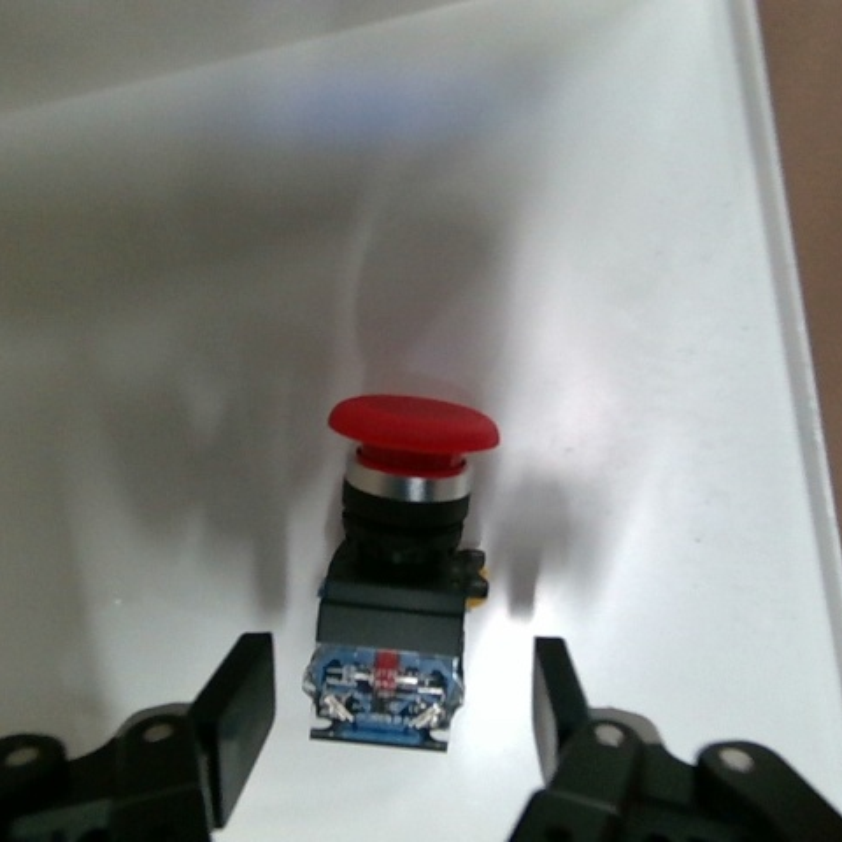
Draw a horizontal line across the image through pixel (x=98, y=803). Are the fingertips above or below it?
above
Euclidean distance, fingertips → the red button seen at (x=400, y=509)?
1.6 in
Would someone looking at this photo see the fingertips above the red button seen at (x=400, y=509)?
no
